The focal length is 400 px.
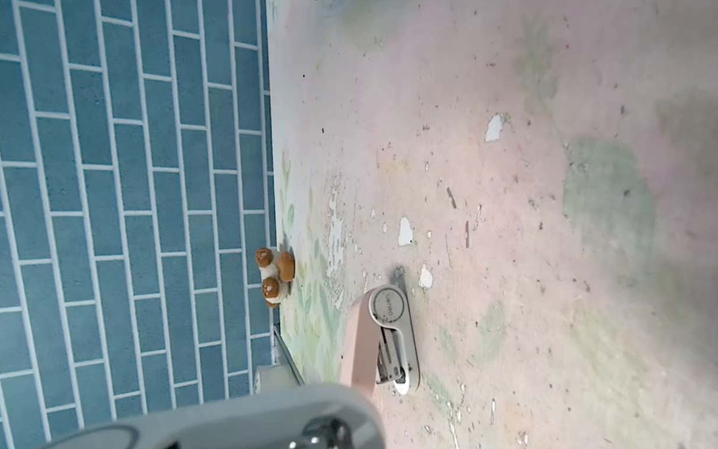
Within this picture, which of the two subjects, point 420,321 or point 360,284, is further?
point 360,284

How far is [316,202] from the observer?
1.491 feet

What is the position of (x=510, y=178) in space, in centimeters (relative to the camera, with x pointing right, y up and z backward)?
(6.4, 1.8, -16.0)

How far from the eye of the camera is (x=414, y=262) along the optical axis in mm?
244

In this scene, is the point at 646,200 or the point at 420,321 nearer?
the point at 646,200

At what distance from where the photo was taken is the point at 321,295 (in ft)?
1.497

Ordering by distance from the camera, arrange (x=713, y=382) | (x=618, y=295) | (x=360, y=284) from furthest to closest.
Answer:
(x=360, y=284)
(x=618, y=295)
(x=713, y=382)

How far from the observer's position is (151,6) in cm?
67.8

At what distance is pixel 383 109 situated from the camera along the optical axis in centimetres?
28.0

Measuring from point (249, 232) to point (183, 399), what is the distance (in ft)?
0.982

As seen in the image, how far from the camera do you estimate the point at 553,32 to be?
138mm

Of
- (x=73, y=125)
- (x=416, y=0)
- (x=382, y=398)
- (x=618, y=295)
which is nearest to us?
(x=618, y=295)

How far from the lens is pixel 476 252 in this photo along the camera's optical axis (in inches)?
7.23

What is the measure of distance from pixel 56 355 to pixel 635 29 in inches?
32.31

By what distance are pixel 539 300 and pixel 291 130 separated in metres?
0.456

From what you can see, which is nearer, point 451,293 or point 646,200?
point 646,200

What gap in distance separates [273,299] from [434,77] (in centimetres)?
46.9

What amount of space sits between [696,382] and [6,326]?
2.701ft

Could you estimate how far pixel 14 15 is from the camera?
0.634 m

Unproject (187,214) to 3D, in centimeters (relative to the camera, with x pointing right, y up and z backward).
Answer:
(-26.8, 1.0, -72.3)

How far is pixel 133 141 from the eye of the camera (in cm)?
68.9

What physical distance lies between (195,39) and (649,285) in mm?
734

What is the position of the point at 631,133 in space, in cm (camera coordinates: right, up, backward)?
(8.2, 2.6, -10.9)
